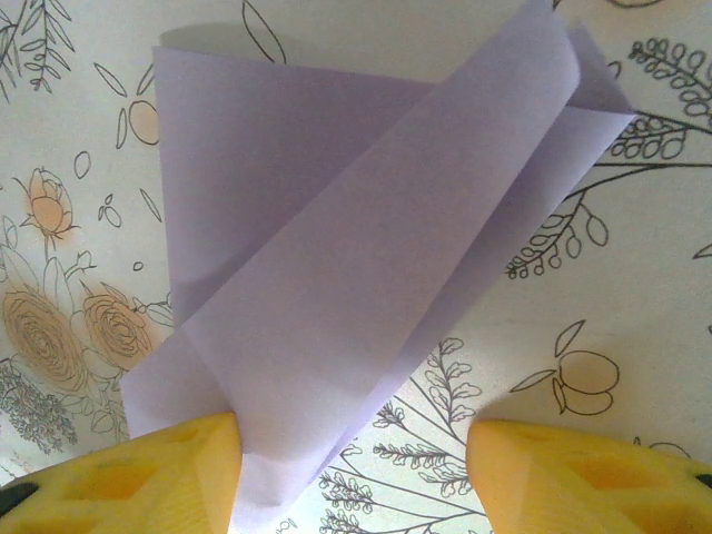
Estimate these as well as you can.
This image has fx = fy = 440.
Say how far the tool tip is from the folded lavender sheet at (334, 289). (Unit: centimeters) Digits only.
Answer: 3.4
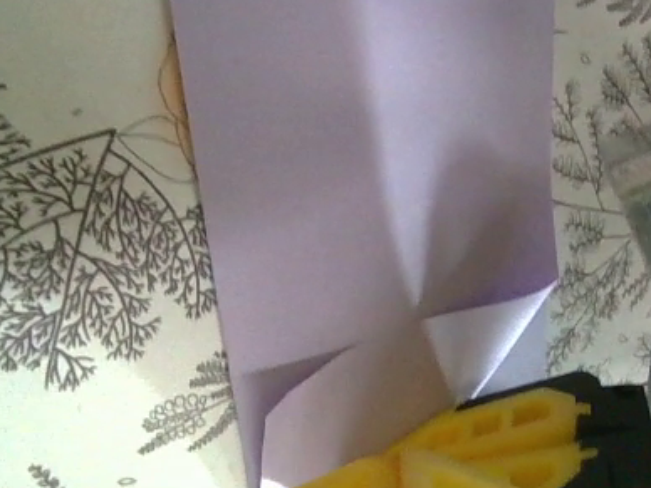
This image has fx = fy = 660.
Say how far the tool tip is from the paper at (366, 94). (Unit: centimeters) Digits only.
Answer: 8.2
